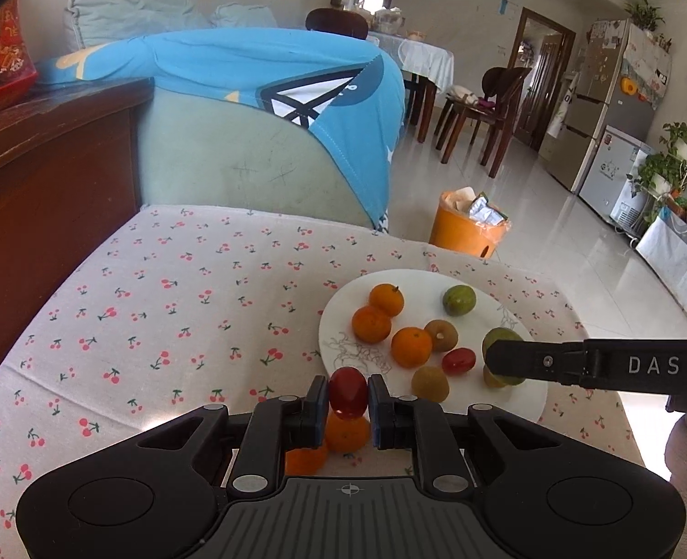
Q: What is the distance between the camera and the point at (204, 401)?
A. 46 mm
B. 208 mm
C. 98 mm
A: B
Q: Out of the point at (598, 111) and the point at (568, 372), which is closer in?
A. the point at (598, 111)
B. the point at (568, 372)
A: B
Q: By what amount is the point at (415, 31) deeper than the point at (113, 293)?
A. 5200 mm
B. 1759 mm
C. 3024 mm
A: B
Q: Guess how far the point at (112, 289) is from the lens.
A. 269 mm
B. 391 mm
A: A
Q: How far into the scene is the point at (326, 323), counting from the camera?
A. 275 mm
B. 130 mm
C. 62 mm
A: A
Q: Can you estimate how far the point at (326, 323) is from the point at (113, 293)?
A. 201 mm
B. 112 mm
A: A
